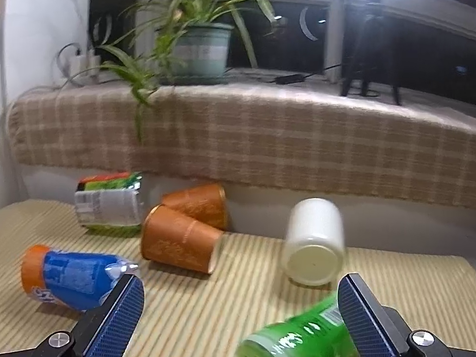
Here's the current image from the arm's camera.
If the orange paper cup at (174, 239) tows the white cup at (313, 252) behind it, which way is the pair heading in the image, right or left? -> Left
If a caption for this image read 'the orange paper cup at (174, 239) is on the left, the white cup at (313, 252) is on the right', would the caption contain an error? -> No
